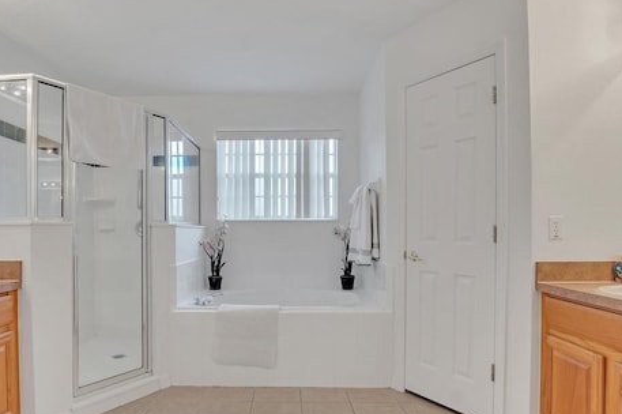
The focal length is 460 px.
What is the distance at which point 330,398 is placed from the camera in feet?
9.37

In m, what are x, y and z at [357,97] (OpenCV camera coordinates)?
(0.43, -1.04, 4.49)

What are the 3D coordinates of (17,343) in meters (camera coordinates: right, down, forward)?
(-1.50, 0.70, 2.20)

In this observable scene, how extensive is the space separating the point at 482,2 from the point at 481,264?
142cm

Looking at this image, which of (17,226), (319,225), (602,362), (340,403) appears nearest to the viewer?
(602,362)

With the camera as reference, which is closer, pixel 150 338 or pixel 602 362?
pixel 602 362

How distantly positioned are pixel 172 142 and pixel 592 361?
2.92 meters

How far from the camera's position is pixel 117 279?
2.95 m

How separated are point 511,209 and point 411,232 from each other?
680 millimetres

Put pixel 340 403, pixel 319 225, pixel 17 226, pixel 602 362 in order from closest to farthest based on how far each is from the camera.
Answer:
1. pixel 602 362
2. pixel 17 226
3. pixel 340 403
4. pixel 319 225

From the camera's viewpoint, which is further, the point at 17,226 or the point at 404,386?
the point at 404,386

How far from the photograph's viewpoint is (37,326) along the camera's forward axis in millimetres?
2260

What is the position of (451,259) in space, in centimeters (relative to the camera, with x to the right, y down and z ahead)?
(81, 31, 273)

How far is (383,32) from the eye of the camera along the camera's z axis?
310 centimetres

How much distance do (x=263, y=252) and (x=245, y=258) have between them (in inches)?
7.1

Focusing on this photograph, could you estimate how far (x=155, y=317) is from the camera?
2.98 meters

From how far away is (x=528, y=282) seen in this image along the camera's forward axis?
2.35 meters

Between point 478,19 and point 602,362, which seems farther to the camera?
point 478,19

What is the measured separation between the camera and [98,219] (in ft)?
9.37

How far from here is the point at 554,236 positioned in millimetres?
2359

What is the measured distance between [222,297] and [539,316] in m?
2.44

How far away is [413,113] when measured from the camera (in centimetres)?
299

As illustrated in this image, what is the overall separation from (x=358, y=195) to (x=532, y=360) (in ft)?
5.72
